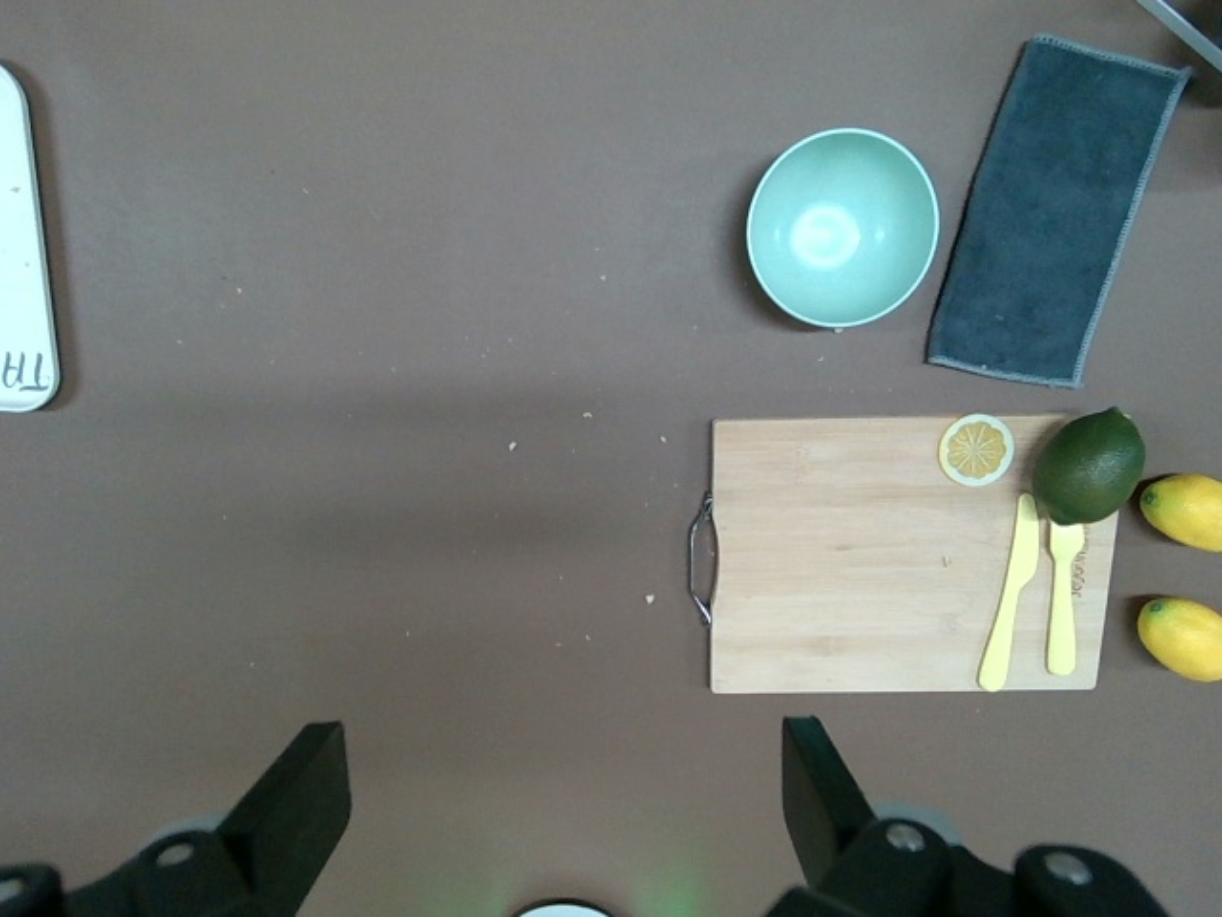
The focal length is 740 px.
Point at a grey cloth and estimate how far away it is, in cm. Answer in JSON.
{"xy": [1083, 115], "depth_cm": 53.5}
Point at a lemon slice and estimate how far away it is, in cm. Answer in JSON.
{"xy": [978, 444], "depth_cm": 57.8}
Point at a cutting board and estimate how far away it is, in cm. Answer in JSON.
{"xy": [860, 562], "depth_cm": 60.3}
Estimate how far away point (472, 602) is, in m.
0.631
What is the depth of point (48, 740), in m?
0.671
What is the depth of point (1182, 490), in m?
0.562
